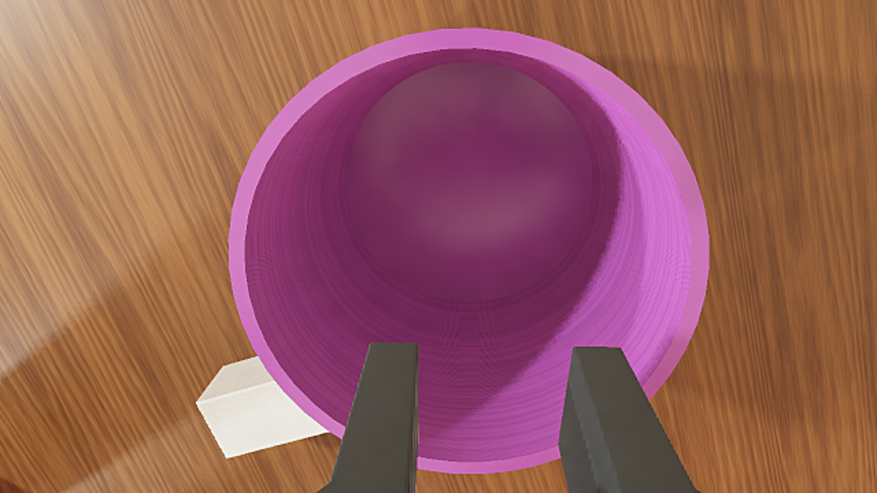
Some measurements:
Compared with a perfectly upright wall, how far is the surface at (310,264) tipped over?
4 deg
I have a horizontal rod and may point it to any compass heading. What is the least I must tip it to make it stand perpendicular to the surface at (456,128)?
90 deg
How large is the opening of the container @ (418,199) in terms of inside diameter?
9.4 centimeters
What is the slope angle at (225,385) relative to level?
90 deg
